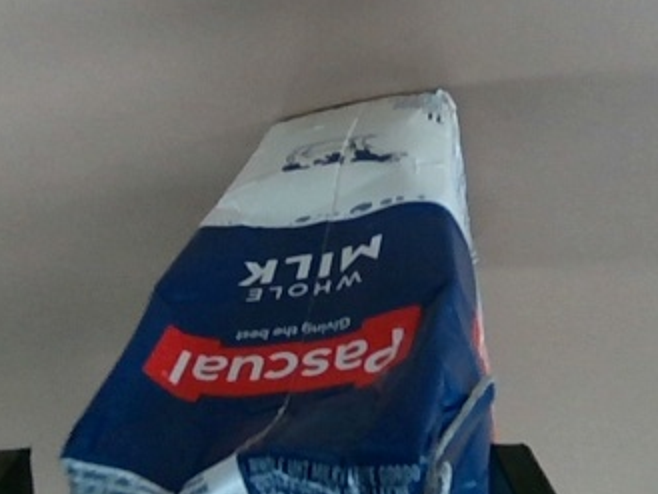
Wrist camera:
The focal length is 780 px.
gripper aim correction toward the carton at (329, 335) (metres): 0.014 right, 0.029 up
the carton at (329, 335) camera distance (metres): 0.156
